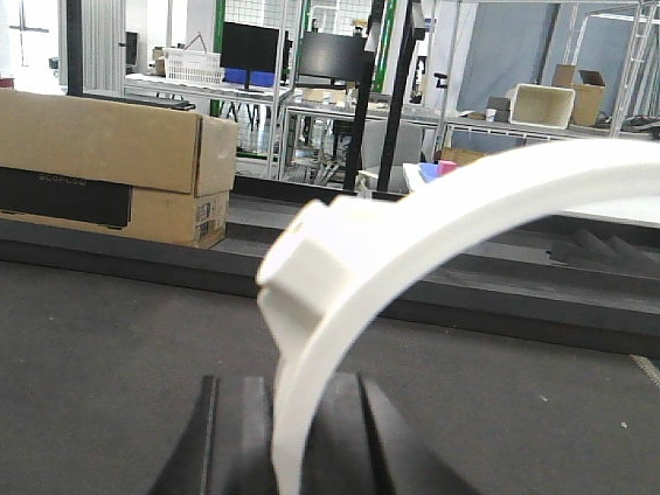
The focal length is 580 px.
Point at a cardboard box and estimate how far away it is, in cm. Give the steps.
Pixel: (158, 166)
Edges: (70, 227), (88, 99)
Size in pixels = sqrt((88 - 70)**2 + (227 - 99)**2) = 129 px
True size ~ 21.7 cm
Depth = focal length * true size / size in pixels = 580 * 21.7 / 129 = 97.6 cm
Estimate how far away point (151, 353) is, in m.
0.781
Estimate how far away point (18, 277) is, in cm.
95.9
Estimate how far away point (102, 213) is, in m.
0.980
